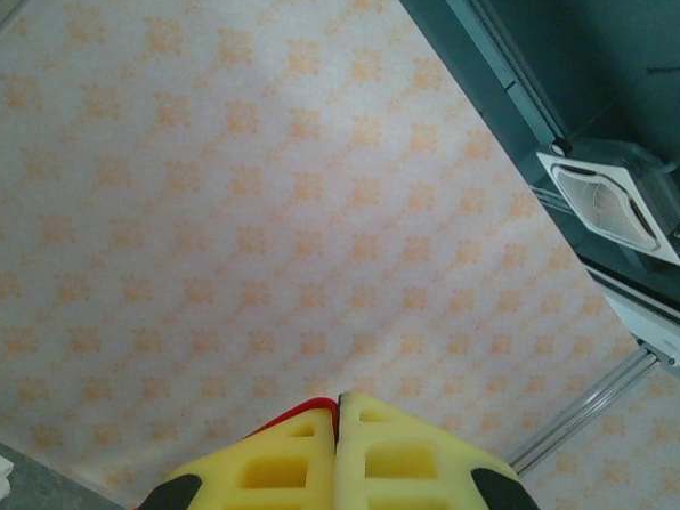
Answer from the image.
[request] Compute the depth of the spot at pixel column 461, row 204 in camera coordinates. Measure in cm.
[reply] The camera is 76.3 centimetres from the spot at pixel column 461, row 204.
[request] Please estimate how far the spot at pixel column 55, row 429 lies from the spot at pixel column 116, row 17. Measure in cm.
[reply] It comes to 66.1 centimetres.
[request] What's the camera depth reading for the spot at pixel column 574, row 147? Measure in cm.
[reply] It's 319.5 centimetres away.
[request] how far away is the spot at pixel column 193, row 51 from the camera in this shot
Measure in cm.
[reply] It's 59.9 centimetres away.
